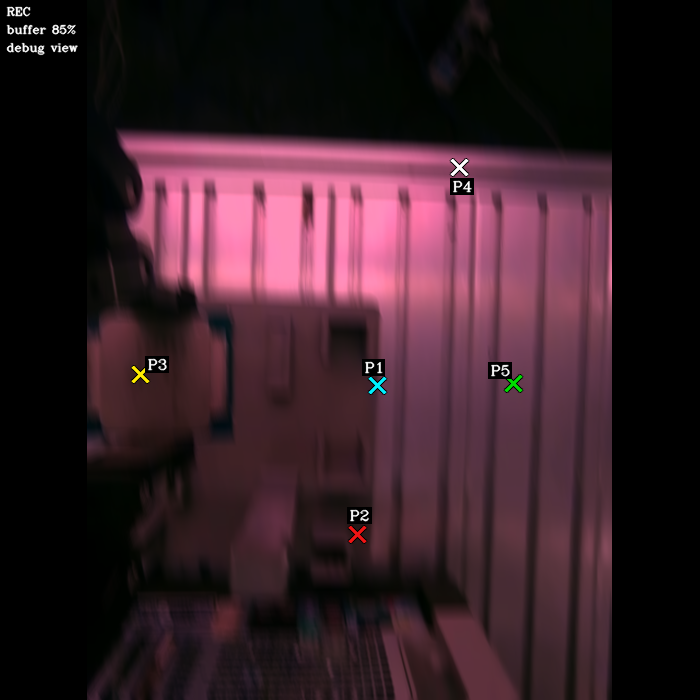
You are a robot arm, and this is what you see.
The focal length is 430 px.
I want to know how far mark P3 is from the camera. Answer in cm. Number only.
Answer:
14.5
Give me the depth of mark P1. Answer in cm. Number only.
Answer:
35.6
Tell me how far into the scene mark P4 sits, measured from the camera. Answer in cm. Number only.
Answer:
36.0
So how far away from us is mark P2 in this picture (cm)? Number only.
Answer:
35.7
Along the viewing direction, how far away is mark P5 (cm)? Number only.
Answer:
36.7
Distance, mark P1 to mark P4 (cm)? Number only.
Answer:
19.4
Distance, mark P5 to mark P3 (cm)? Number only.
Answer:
30.8
